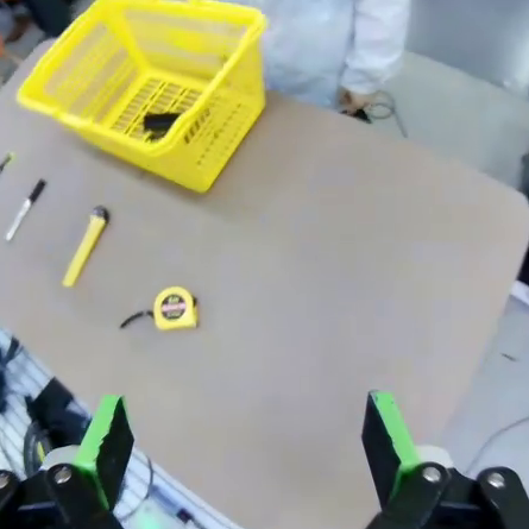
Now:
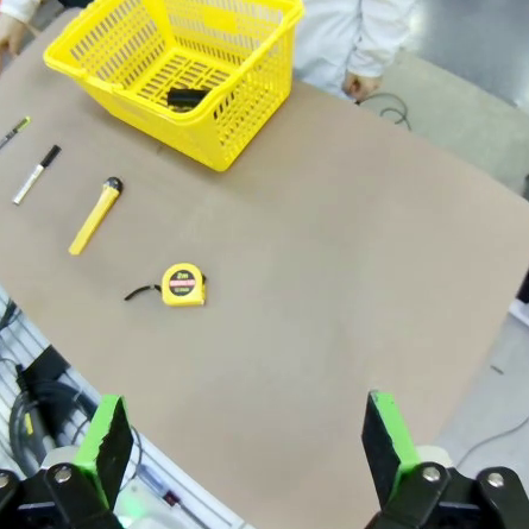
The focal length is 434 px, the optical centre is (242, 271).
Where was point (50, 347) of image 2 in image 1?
[54, 378]
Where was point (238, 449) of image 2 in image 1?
[240, 466]
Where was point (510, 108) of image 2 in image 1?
[498, 90]
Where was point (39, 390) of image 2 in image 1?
[49, 419]
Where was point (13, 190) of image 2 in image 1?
[5, 227]
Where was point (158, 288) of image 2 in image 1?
[151, 313]
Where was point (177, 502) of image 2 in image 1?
[190, 519]
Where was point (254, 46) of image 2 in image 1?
[223, 63]
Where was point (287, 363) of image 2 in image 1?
[281, 377]
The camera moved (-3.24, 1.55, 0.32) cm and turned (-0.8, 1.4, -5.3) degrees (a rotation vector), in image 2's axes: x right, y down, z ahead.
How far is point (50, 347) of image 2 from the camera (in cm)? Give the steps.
In image 1: (54, 378)
Lens distortion: too large to triangulate
Depth by eye ≈ 77.8 cm
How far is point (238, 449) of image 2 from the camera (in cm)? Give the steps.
In image 1: (240, 466)
Lens distortion: too large to triangulate
Depth by eye ≈ 52.6 cm
